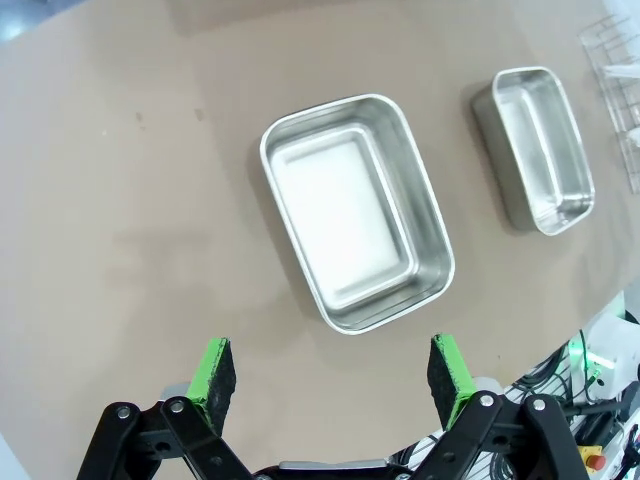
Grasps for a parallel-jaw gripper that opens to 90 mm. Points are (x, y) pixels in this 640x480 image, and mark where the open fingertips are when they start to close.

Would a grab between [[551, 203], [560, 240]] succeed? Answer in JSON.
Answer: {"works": true}

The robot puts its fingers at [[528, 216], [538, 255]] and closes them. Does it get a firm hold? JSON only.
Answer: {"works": false, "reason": "slips"}

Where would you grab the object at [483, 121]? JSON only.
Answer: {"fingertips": [[553, 199], [565, 238]]}

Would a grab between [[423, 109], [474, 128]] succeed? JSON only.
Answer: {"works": false, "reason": "misses"}

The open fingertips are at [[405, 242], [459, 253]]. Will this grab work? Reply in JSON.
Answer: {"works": true}

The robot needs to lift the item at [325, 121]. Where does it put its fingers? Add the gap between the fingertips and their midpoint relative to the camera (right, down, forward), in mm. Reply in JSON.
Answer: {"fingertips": [[391, 197], [432, 178]], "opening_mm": 48, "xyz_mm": [87, -54, 330]}

